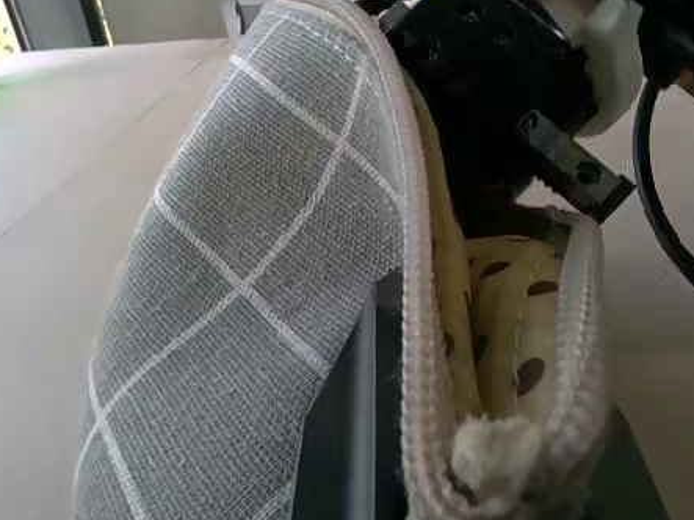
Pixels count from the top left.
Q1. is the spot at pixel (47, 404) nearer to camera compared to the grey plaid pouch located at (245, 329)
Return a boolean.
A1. false

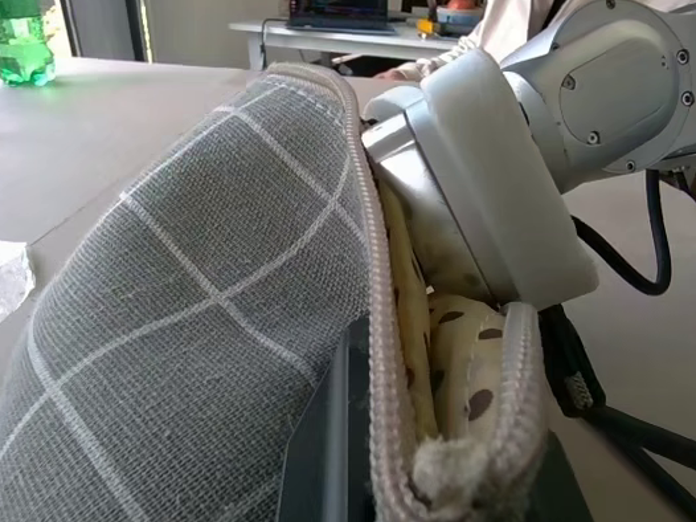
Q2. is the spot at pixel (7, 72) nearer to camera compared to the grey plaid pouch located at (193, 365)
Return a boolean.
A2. false

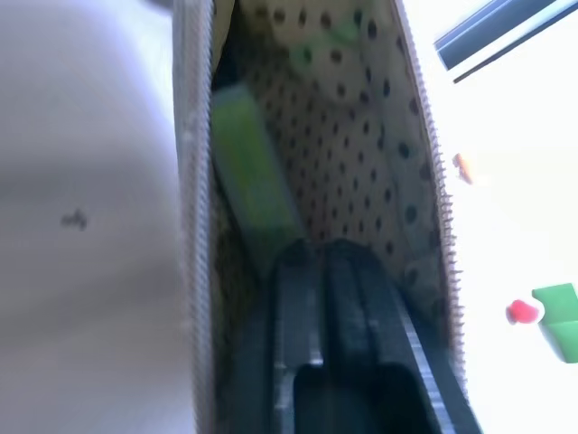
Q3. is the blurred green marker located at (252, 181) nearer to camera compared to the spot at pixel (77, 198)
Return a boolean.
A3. true

